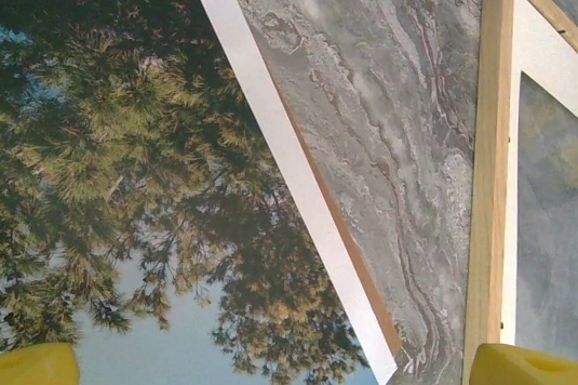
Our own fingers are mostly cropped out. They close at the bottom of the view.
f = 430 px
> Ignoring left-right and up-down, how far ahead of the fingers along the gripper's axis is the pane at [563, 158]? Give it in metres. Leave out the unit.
0.280
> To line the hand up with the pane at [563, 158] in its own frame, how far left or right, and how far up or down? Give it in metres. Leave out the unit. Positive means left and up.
-0.251, -0.046
